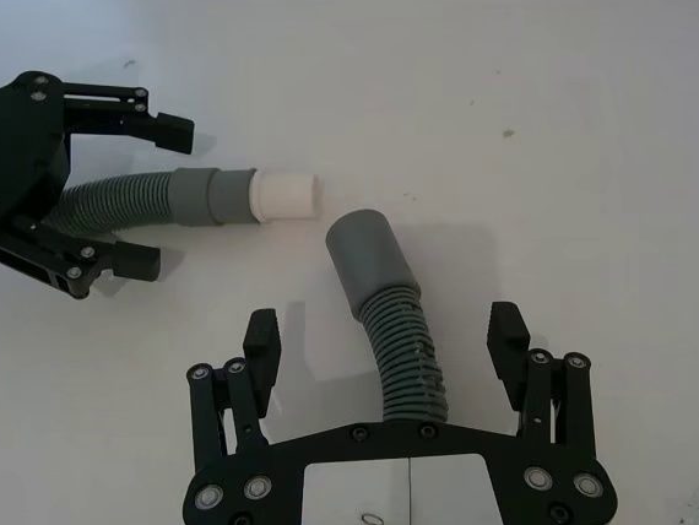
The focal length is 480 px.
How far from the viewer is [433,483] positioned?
3.99 inches

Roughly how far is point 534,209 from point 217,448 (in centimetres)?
14.7

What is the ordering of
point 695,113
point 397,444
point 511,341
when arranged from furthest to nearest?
point 695,113
point 511,341
point 397,444

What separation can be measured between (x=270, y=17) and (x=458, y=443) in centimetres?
27.4

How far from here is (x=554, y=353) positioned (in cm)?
16.4

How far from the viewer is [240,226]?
0.218 meters

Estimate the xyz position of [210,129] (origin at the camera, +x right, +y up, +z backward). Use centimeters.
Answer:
(-7.2, 6.9, -25.4)

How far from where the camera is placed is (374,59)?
0.257 meters

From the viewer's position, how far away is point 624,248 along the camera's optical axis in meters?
0.178

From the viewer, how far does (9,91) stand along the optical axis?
0.648ft

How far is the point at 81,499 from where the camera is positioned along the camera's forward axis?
0.172 m

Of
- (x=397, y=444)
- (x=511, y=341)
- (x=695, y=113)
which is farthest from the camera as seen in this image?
(x=695, y=113)

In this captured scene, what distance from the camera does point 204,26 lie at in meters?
0.302

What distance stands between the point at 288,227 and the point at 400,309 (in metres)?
0.081

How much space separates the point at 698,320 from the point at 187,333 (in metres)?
0.190

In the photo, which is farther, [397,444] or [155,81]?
[155,81]

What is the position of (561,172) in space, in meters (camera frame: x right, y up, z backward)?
(0.089, 0.038, -0.200)

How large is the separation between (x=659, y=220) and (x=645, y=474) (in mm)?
95

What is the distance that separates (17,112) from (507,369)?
0.682 feet

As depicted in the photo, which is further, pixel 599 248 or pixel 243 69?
pixel 243 69

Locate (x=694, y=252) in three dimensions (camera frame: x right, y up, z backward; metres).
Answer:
(0.128, 0.004, -0.172)

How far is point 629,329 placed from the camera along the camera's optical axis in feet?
0.535

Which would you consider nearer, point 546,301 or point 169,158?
point 546,301
